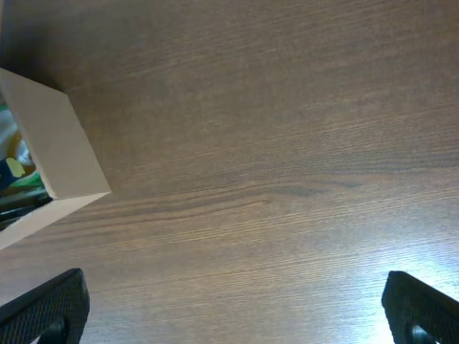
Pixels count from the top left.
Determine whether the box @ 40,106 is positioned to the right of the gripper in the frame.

No

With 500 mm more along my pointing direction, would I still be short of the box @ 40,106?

No

